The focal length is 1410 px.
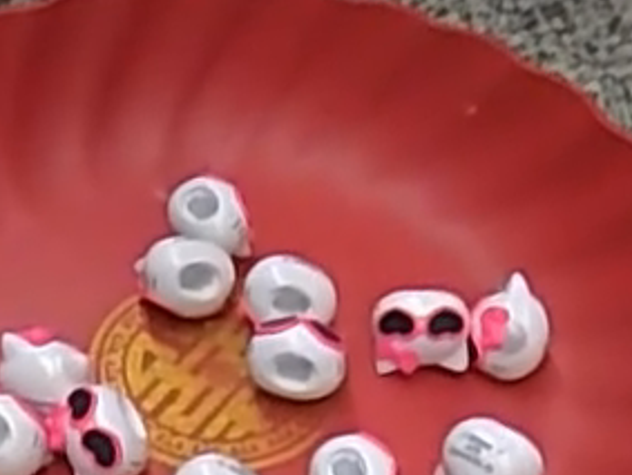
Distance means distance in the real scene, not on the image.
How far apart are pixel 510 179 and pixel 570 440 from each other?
88 millimetres

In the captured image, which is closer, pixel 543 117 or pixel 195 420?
pixel 195 420

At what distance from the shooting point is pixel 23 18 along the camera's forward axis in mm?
427

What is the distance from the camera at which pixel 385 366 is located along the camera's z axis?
39.3cm

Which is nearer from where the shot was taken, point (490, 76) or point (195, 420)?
point (195, 420)

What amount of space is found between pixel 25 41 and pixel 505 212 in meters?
0.155

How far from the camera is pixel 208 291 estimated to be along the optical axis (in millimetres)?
394

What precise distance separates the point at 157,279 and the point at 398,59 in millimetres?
112

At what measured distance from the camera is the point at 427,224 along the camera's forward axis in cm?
44.0

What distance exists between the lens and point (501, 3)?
0.550 meters

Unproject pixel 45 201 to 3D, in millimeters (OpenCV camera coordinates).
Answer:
(-83, -11, 430)

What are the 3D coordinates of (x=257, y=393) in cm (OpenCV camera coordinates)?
(-1.6, 4.3, 38.4)

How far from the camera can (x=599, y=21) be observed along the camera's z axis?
1.793 ft

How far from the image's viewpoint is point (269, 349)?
0.370 m

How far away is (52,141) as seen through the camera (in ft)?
1.431

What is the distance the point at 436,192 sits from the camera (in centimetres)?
44.1

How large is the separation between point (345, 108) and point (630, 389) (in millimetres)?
134

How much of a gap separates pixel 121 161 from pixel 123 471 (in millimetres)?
129

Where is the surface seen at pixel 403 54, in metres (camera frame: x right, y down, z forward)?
(0.027, -0.057, 0.447)

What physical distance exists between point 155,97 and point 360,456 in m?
0.159
